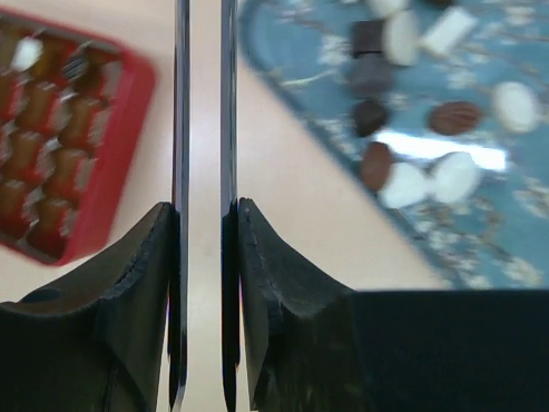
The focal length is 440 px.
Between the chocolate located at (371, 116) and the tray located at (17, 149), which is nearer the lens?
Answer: the chocolate
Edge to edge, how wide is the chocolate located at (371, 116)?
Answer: about 2.4 cm
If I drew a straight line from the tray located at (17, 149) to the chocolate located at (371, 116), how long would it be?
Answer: about 29.9 cm
